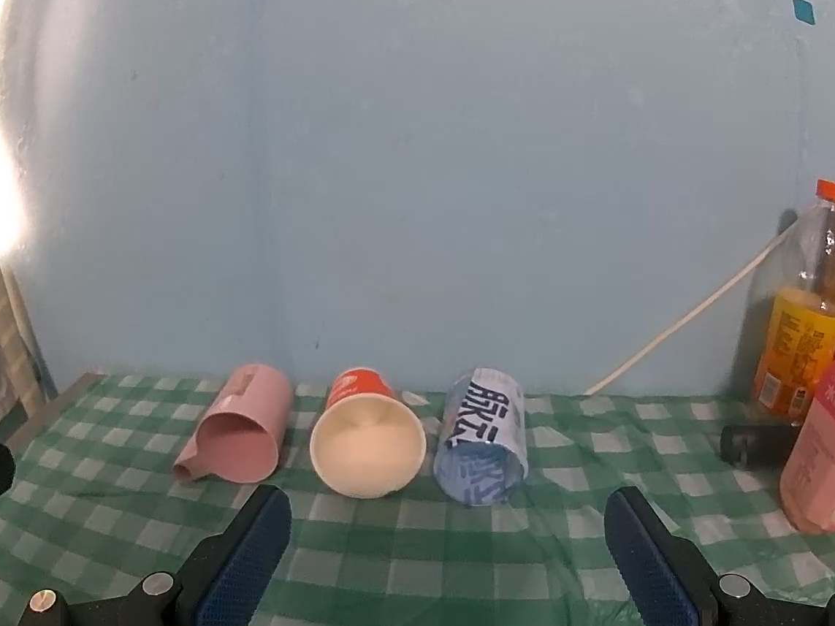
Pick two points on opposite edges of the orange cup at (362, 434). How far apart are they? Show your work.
Real span ≈ 8.6 cm
Endpoints: (321, 416), (423, 461)
Span in pixels = √((423 - 321)² + (461 - 416)²) = 111 px
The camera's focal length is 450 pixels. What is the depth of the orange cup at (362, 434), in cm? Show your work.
Distance from the camera = focal length · real span / span in pixels = 450 · 8.6 / 111 = 34.9 cm
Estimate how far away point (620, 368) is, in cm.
45.5
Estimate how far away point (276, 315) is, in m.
0.455
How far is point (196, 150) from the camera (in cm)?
37.0
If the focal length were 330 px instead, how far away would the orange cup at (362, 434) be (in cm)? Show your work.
Distance from the camera = focal length · real span / span in pixels = 330 · 8.6 / 111 = 25.6 cm
